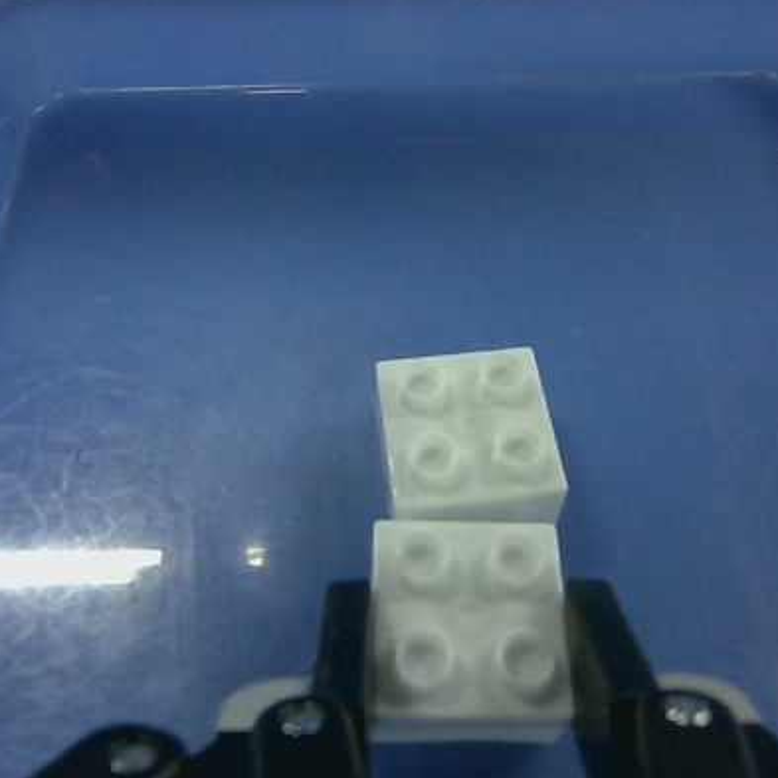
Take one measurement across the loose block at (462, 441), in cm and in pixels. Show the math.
True size ≈ 3.1 cm
Opposite edges: (385, 449), (552, 432)
Size in pixels = sqrt((552 - 385)^2 + (449 - 432)^2) = 168 px
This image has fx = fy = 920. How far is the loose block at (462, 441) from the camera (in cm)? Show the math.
Depth = focal length * true size / size in pixels = 920 * 3.1 / 168 = 17.0 cm
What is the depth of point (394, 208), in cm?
23.7
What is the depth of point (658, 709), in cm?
11.5
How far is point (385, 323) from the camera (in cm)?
21.4
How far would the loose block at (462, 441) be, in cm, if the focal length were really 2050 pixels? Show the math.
Depth = focal length * true size / size in pixels = 2050 * 3.1 / 168 = 37.8 cm
